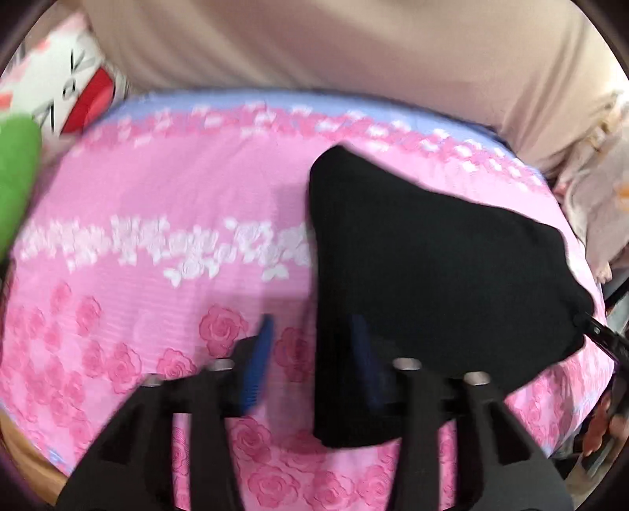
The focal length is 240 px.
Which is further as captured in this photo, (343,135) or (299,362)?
(343,135)

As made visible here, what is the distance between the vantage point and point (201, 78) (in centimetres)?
35.6

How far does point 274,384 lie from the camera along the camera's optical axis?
0.450ft

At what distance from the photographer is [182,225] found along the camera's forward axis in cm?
19.8

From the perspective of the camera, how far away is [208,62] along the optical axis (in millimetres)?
321

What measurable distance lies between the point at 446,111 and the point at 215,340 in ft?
1.924

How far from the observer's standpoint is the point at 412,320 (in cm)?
14.4

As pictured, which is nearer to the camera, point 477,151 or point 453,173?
point 453,173

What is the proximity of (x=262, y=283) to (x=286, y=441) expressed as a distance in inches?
4.43

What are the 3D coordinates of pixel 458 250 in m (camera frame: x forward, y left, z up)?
(0.176, -0.121, 0.006)

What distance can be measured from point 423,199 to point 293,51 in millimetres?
358

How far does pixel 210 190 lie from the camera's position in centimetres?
22.9

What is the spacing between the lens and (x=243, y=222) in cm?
20.9

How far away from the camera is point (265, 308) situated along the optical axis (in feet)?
0.546

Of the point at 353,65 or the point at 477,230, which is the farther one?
the point at 353,65

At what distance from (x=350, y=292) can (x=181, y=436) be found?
0.480 feet

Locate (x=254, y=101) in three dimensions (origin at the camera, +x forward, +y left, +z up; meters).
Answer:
(0.379, 0.109, 0.293)

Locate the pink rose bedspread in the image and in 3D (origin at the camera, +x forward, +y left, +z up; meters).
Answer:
[157, 196], at (0.215, 0.166, 0.065)
